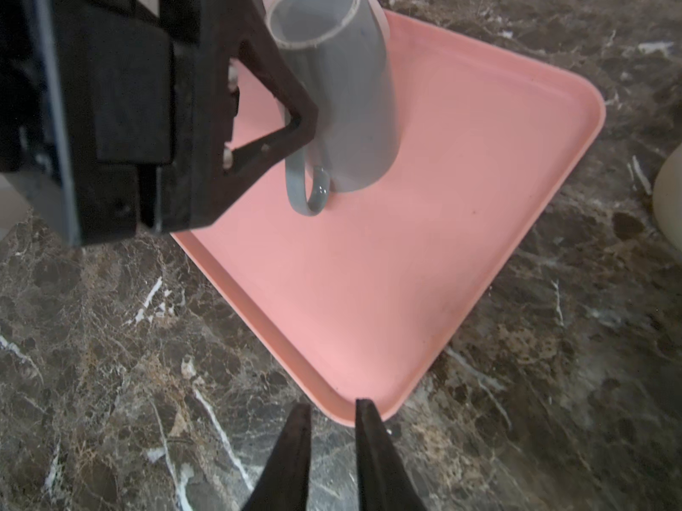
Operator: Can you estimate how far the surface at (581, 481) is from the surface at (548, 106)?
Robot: Just about 21.8 centimetres.
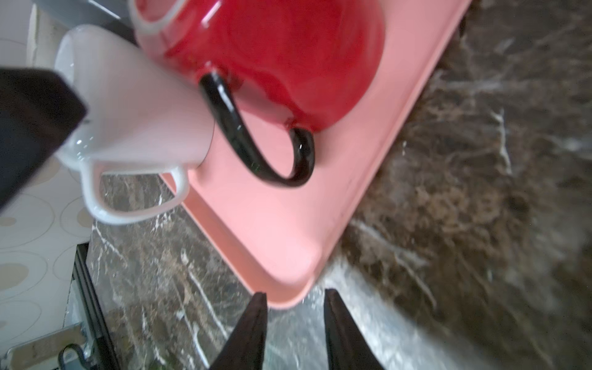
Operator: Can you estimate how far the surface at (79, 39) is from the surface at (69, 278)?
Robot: Just about 57.9 centimetres.
